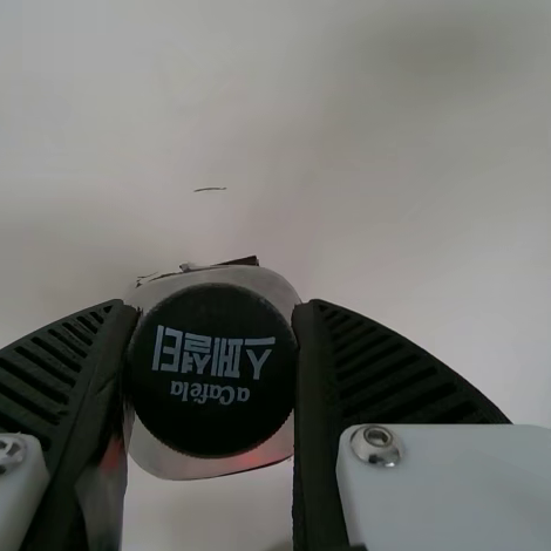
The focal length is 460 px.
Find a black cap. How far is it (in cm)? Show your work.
Pixel: (212, 354)
Opposite edges: (212, 284), (212, 456)
Apparent size = 456 − 284 = 172 px
Actual size ≈ 3.8 cm
Depth = focal length × actual size ÷ apparent size = 460 × 3.8 ÷ 172 = 10.2 cm
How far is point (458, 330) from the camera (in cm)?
33.1
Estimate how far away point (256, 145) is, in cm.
34.5
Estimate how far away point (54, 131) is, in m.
0.331
